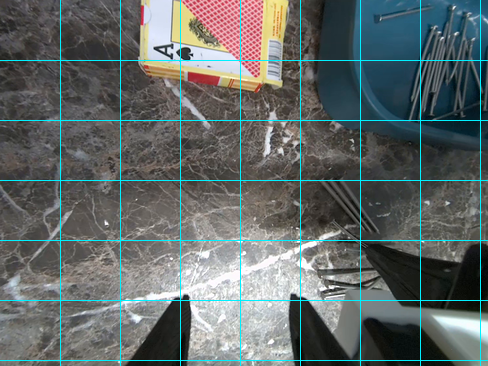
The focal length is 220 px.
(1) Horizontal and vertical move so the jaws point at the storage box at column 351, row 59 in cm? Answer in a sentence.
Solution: Aligning the claw with the storage box at column 351, row 59 in the gripper's own frame takes 7.1 cm right and 9.0 cm up.
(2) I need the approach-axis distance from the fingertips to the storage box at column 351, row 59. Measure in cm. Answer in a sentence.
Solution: Along the gripper's pointing direction, the storage box at column 351, row 59 lies ahead of the fingertips by 9.7 cm.
